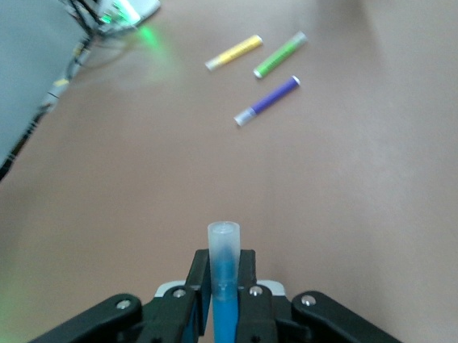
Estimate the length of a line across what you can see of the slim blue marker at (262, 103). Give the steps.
True size: about 13.0 cm
Edge pixels: (237, 122), (297, 79)
Apparent size = sqrt((297 - 237)^2 + (122 - 79)^2) = 74 px
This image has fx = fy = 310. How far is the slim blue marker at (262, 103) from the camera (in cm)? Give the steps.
Distance from the camera = focal length * true size / apparent size = 310 * 13.0 / 74 = 54.5 cm
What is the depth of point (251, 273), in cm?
13.4
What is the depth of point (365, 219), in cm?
36.5
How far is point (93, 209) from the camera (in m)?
0.553
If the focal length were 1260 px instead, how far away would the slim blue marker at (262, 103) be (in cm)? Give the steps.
Distance from the camera = focal length * true size / apparent size = 1260 * 13.0 / 74 = 221.4 cm
